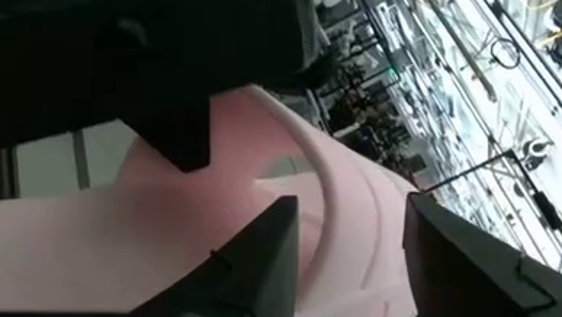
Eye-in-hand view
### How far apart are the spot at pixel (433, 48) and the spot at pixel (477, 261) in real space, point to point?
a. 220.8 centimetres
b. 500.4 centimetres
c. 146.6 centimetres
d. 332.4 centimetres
b.

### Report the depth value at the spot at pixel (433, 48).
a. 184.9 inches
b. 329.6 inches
a.

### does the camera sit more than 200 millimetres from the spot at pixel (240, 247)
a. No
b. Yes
a.

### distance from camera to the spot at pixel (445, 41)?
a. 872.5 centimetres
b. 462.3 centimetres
b.

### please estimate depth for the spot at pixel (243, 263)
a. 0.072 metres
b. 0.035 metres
a.

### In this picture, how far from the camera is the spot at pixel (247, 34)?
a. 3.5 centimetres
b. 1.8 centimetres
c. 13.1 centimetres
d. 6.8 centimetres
d.

